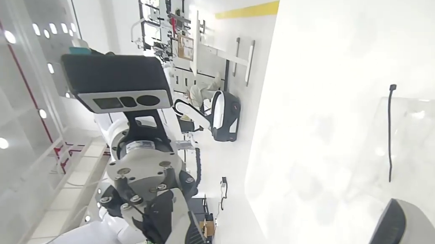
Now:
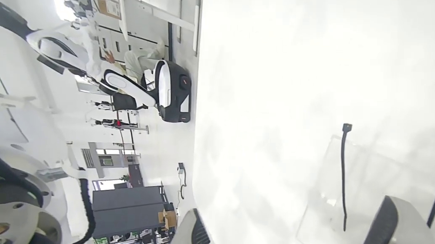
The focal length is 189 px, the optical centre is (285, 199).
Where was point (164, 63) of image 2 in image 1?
[221, 92]
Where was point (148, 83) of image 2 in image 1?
[205, 109]
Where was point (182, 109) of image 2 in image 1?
[231, 130]
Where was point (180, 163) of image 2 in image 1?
[223, 178]
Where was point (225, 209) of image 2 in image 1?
[275, 195]
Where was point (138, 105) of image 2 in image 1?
[196, 127]
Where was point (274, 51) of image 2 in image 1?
[331, 58]
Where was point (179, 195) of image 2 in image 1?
[219, 206]
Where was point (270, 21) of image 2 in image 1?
[330, 37]
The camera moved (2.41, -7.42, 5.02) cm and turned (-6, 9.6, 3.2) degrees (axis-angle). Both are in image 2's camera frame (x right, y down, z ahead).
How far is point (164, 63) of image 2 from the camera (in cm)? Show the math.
In image 1: (221, 92)
Lens distortion: small
Corrected for the turn = (221, 92) rotated by (6, -9.6, -3.2) degrees = (169, 59)
Disparity in x = 169 - 164 = 5 px, too small to triangulate
Depth by eye: about 232.1 cm
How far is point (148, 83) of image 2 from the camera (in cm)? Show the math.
In image 1: (205, 109)
Lens distortion: small
Corrected for the turn = (205, 109) rotated by (6, -9.6, -3.2) degrees = (151, 79)
Disparity in y = 79 - 83 = -4 px, too small to triangulate
Depth by eye: about 276.2 cm
